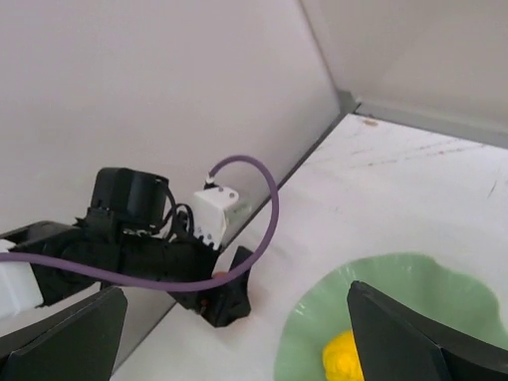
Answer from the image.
Lateral offset direction of the bowl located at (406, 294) relative to the TCP: left or right?
A: right
B: left
A
Along the approach axis only, how far from the fingertips to the pear?
A: 0.033 m
B: 0.125 m
C: 0.051 m
D: 0.080 m
D
Say whether the arm needs to shift left or right to align with the pear.
A: left
B: right
B
